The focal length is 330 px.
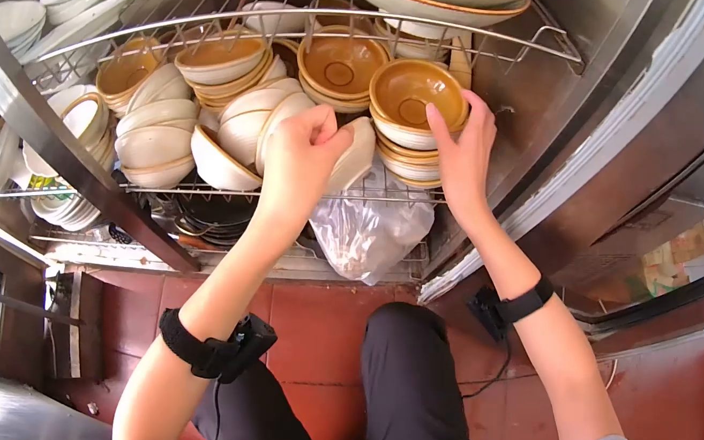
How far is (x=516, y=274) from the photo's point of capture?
0.986 ft

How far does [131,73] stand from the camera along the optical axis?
435 mm

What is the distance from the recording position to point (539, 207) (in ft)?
0.944

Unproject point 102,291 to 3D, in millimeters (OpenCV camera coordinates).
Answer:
(-714, 201, 730)

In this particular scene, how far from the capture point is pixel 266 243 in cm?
22.2

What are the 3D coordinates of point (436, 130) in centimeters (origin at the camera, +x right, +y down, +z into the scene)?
(8.9, -9.3, 32.8)

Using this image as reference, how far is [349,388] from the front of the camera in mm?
705

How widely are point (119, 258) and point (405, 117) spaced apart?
2.592 feet

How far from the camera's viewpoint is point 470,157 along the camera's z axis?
31.3 centimetres

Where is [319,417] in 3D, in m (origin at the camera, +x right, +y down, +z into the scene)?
(-0.072, 0.468, 0.682)

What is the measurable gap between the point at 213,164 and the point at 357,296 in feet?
1.674

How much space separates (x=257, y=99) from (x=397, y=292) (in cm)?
55.7

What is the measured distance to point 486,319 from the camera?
1.075 ft

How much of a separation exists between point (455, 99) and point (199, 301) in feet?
1.252

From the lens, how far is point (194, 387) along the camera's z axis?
8.33 inches

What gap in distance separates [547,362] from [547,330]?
0.113 feet

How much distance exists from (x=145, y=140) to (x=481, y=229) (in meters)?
0.423

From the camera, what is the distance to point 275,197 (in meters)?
0.230
